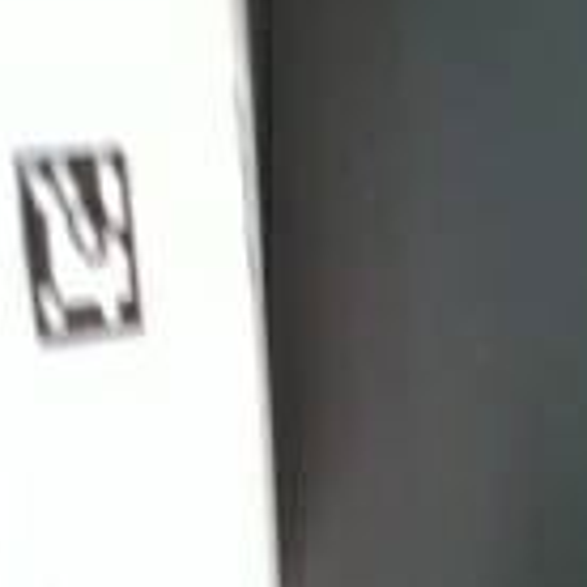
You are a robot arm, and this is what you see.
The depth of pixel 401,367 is 6 inches.
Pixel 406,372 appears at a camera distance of 6 inches.
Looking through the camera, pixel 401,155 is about 6 inches away.
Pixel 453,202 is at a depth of 6 inches.
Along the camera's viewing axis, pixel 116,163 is 5 inches out.
